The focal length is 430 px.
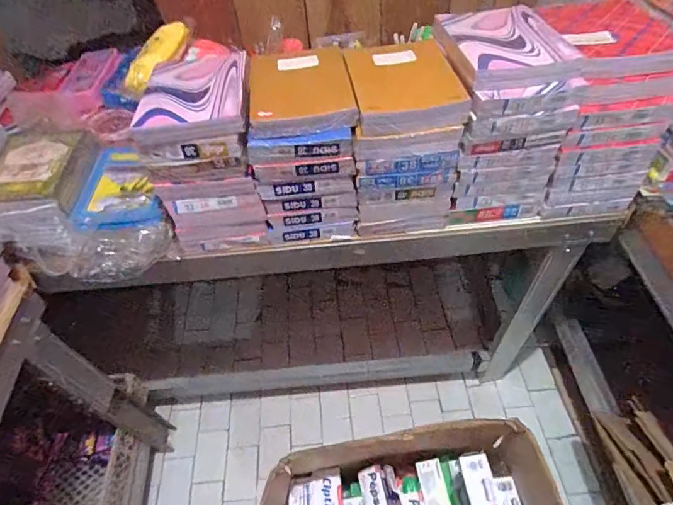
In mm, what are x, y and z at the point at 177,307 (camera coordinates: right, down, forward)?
(-592, 205, 1587)

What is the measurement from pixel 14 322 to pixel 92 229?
0.218 meters

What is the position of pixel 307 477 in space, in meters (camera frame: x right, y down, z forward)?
(-0.046, 0.359, 0.681)

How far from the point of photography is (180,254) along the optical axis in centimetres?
77.4

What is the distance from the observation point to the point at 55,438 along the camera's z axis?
1113 millimetres

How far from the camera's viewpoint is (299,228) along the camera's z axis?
30.90 inches

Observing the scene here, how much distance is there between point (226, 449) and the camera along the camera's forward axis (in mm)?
1317

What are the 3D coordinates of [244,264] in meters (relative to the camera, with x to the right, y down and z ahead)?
(-0.335, 0.045, 1.555)

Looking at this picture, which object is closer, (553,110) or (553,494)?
(553,494)

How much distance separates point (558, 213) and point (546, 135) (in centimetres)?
18.8

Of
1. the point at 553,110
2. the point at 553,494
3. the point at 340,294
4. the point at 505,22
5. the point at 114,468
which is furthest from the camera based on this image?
the point at 340,294

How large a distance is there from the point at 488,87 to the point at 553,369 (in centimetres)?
109.1

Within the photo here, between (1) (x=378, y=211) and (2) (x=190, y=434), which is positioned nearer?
(1) (x=378, y=211)

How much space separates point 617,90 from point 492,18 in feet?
0.773

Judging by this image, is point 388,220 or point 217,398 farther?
point 217,398

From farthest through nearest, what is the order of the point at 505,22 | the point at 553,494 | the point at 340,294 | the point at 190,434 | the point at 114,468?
the point at 340,294, the point at 190,434, the point at 114,468, the point at 505,22, the point at 553,494

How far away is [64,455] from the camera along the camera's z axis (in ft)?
3.692

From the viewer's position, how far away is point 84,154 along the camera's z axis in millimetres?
829

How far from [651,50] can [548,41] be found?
14.7 cm

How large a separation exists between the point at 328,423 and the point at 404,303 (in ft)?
1.631

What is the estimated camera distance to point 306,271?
1.644 m

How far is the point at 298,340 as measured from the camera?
154.6 cm

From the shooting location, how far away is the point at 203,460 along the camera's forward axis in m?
1.301
